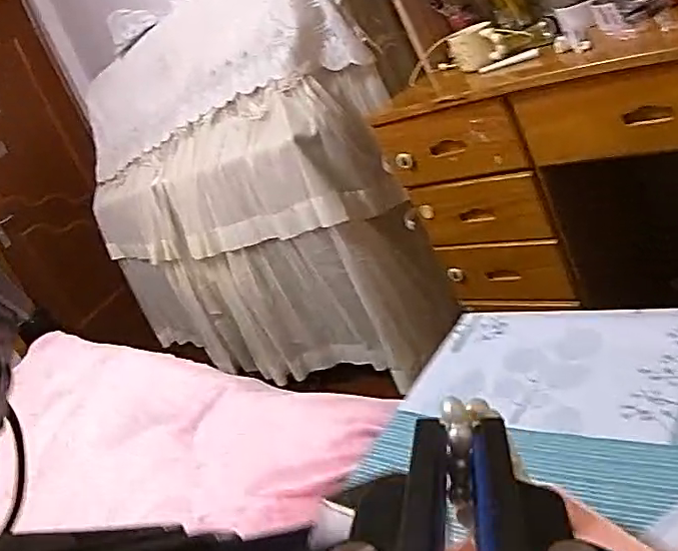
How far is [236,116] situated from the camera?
1.51 metres

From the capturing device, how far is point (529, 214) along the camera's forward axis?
1.14 metres

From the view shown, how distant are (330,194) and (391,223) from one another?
0.17 m

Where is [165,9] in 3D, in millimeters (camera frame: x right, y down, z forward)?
(-756, -1079, 2304)

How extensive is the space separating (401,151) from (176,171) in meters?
0.81

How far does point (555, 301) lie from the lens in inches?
48.36

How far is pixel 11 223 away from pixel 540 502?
346.4 cm

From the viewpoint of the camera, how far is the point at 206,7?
1579 mm

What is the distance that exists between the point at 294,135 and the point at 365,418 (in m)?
0.77

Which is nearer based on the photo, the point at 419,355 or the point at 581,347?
the point at 581,347

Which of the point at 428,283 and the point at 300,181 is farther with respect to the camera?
the point at 428,283

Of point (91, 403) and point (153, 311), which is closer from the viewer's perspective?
point (91, 403)

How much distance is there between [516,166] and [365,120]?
43.0 centimetres

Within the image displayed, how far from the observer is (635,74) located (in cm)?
82.9

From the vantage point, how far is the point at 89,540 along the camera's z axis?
185 millimetres

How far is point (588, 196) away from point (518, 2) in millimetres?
539

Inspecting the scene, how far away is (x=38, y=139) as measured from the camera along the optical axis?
308.9 centimetres

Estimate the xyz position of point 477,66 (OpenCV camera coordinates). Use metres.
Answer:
(0.263, -0.416, 1.144)

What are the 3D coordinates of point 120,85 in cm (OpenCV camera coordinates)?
(-83.6, -69.1, 211.3)

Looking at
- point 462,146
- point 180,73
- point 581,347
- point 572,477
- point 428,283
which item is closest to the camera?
point 572,477

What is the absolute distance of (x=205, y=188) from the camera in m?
1.65

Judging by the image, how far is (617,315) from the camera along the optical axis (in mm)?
462

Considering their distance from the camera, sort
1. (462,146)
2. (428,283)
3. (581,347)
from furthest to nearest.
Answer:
(428,283) > (462,146) > (581,347)
